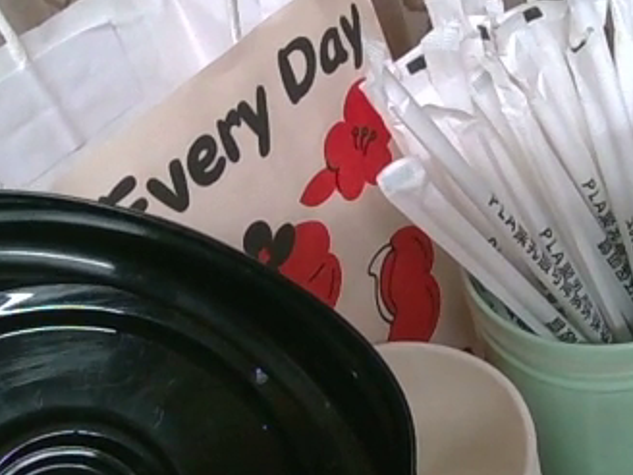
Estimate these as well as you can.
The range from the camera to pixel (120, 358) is 3in.
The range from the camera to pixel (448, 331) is 13in.
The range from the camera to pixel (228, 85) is 8in.
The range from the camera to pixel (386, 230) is 11in.
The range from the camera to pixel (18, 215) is 3in.
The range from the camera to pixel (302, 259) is 10in.
